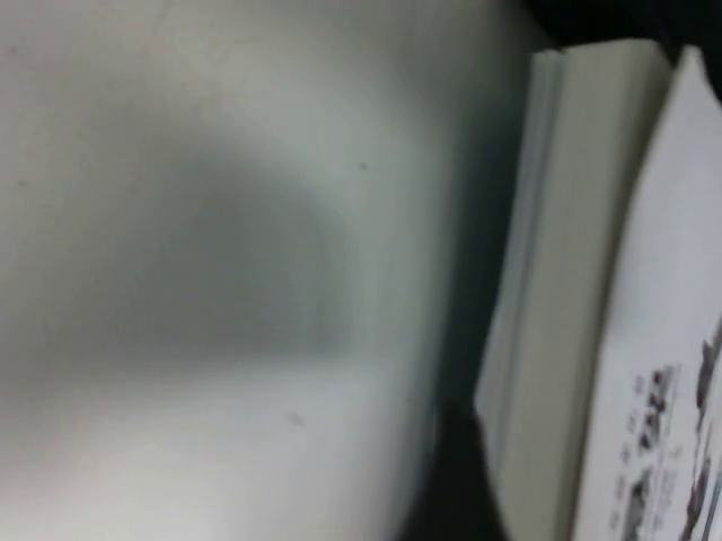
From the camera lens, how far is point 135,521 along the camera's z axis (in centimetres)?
13.5

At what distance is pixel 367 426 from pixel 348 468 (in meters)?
0.012

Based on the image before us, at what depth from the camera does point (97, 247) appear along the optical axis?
0.121m

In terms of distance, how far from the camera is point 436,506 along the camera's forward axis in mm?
79

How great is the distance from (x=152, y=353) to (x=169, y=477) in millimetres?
27

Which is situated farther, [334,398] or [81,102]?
[334,398]

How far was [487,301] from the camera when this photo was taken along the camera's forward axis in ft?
0.763

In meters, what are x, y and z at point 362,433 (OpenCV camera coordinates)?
(0.002, 0.043, 0.189)

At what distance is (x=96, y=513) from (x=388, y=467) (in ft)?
0.308

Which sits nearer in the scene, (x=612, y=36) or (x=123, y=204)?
(x=123, y=204)

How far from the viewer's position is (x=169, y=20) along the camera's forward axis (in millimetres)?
125

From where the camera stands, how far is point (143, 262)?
5.05 inches

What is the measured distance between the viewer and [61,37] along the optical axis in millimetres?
111

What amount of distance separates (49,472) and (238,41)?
0.089 m

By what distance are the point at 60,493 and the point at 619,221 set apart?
141 mm

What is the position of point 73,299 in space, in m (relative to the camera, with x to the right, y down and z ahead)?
(-0.049, 0.003, 0.119)

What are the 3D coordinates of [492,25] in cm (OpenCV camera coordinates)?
(4.1, -7.7, 20.8)

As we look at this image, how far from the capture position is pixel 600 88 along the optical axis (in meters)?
0.168

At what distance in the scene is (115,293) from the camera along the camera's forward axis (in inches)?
4.91
